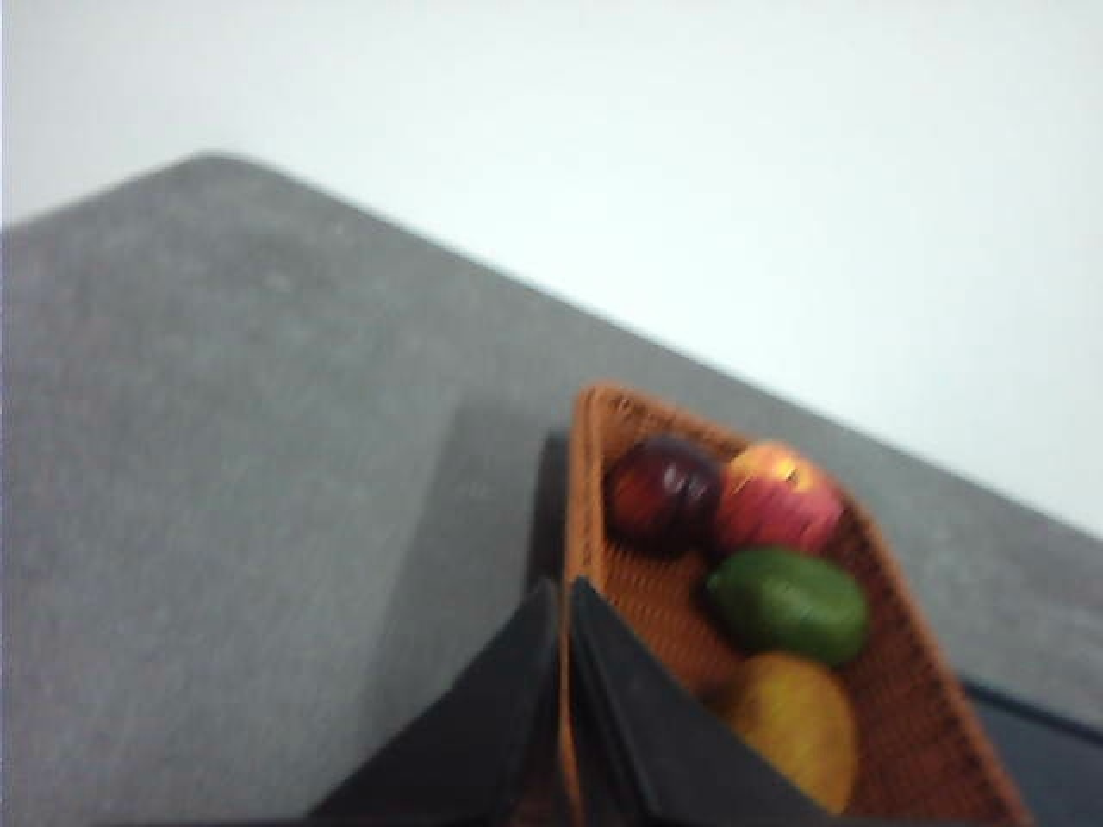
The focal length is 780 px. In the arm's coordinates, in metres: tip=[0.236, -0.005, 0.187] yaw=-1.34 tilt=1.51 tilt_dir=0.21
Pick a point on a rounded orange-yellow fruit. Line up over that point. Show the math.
Rounded orange-yellow fruit: at (795, 727)
Going straight down, the gripper lands: below the picture
Offset right in the picture ~ 0.136 m
Offset up in the picture ~ 0.121 m
Picture right, in the arm's axes = (cos(yaw), sin(yaw)) = (cos(-1.34), sin(-1.34)) = (0.229, -0.973)
Picture up, in the arm's axes = (-sin(yaw), cos(yaw)) = (0.973, 0.229)
Move = offset right * picture right + offset up * picture up = 0.136 * (0.229, -0.973) + 0.121 * (0.973, 0.229) = (0.149, -0.105) m
New position = tip + move = (0.236, -0.005) + (0.149, -0.105) = (0.385, -0.110) m
Length of the move = sqrt(0.149**2 + (-0.105)**2) = 0.182 m
Lined up before moving (within 0.02 m)? 0.182 >= 0.02, so no
